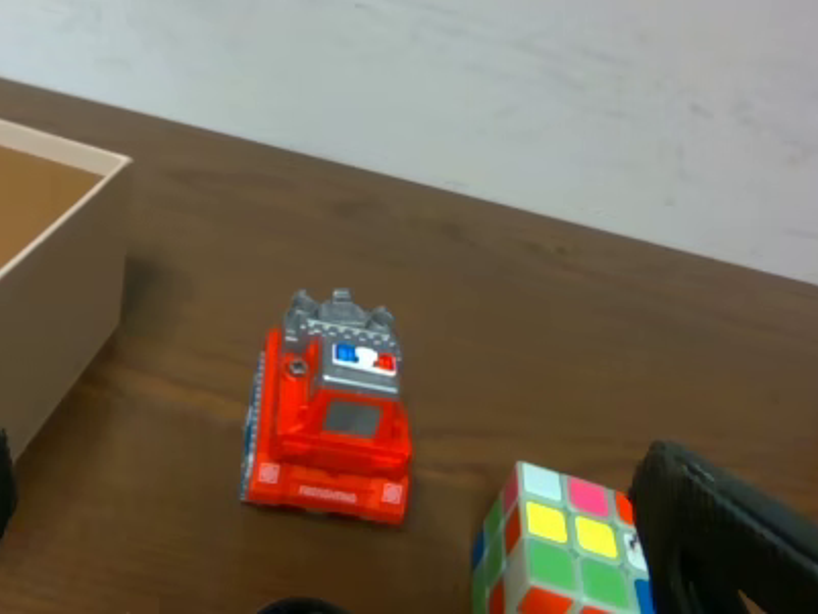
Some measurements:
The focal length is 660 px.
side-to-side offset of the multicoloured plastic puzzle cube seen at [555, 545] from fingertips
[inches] right by 3.2 in
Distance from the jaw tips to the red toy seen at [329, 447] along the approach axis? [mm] 136 mm
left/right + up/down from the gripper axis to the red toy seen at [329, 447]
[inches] right by 0.2 in, down by 4.5 in
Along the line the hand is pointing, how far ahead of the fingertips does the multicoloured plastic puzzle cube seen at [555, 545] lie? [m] 0.093 m
